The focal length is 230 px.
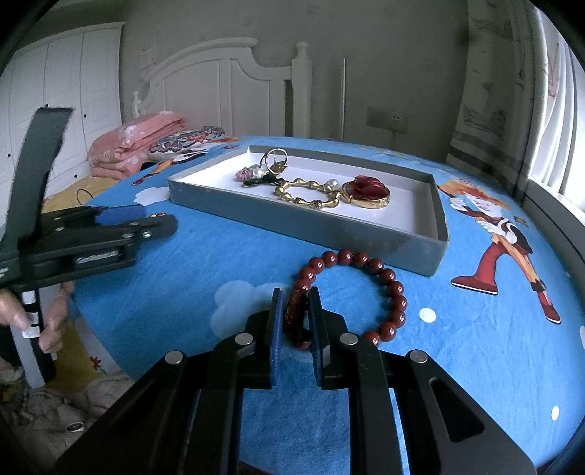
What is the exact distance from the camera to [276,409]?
0.271ft

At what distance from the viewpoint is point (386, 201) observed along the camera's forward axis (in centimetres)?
23.1

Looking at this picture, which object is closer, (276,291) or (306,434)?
(306,434)

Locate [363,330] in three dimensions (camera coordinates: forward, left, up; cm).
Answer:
(11.8, -3.9, -5.1)

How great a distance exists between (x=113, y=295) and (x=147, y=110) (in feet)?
6.08

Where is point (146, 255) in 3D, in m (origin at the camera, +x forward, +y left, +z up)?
(0.172, 0.134, -0.012)

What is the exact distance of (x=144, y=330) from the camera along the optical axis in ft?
0.37

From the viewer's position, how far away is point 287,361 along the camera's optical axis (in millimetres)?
104

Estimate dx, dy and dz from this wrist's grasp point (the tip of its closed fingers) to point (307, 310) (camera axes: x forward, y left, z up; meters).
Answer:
(-0.007, -0.006, -0.002)

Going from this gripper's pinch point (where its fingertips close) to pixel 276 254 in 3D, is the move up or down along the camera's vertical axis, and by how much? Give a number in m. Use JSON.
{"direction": "up", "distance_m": 0.026}

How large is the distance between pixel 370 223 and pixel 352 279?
0.04 meters

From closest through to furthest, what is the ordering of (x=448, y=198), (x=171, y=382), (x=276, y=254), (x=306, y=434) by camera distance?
(x=171, y=382) → (x=306, y=434) → (x=276, y=254) → (x=448, y=198)

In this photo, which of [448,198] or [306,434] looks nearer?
[306,434]

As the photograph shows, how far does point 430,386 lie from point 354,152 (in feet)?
1.54

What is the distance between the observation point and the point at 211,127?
0.90m

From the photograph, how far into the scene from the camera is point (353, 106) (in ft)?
2.77

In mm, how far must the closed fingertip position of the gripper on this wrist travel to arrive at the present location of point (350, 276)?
47

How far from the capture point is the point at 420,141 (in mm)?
804

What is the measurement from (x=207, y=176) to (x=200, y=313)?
226 mm

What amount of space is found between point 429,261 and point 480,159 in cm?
63.4

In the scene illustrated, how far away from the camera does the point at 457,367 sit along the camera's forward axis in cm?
8.9

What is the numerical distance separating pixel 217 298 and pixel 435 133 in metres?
1.03

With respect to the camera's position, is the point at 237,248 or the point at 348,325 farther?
the point at 237,248

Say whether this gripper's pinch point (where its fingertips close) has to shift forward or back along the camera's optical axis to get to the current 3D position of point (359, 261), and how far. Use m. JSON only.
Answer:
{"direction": "forward", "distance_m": 0.028}

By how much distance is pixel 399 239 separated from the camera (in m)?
0.14

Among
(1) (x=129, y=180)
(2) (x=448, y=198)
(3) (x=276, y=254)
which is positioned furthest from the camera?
(1) (x=129, y=180)

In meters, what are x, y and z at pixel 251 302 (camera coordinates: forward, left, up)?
(0.137, 0.027, -0.038)
